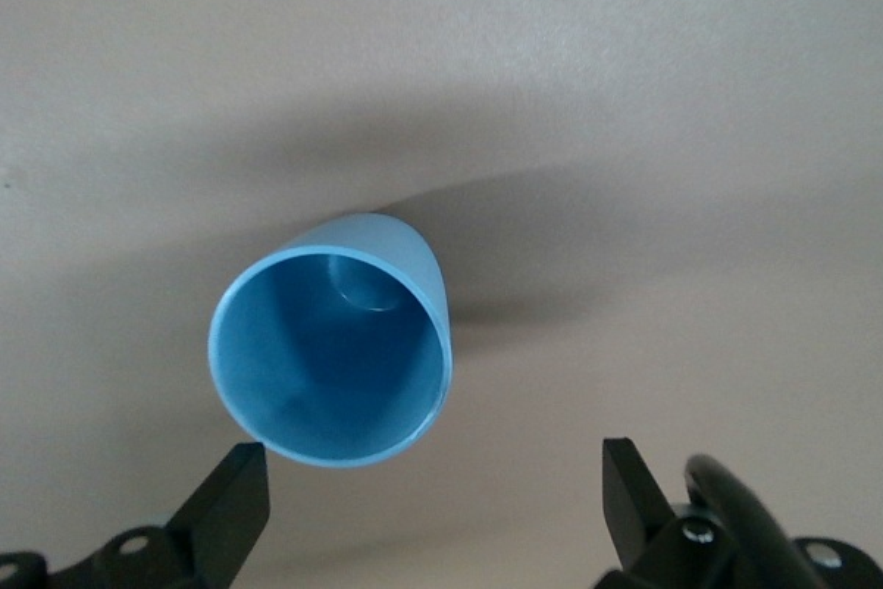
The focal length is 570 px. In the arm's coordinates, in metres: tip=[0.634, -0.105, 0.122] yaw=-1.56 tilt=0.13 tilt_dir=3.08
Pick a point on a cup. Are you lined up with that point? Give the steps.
Cup: pixel (331, 365)
Going straight down, the gripper lands at: (440, 406)
Gap right in the image ≈ -0.051 m
Gap up in the image ≈ -0.015 m, after correcting for the viewing angle (in raw pixels, the point is above the landing spot)
Image right, in the arm's axes = (cos(yaw), sin(yaw)) = (cos(-1.56), sin(-1.56)) = (0.011, -1.000)
Image up, in the arm's axes = (-sin(yaw), cos(yaw)) = (1.000, 0.011)
Move = gap right * image right + gap up * image up = -0.051 * (0.011, -1.000) + (-0.015) * (1.000, 0.011) = (-0.016, 0.051) m
New position = tip + move = (0.634, -0.105) + (-0.016, 0.051) = (0.618, -0.054) m
Distance to move = sqrt((-0.016)^2 + 0.051^2) = 0.053 m
Lined up (within 0.02 m)? 0.053 >= 0.02, so no
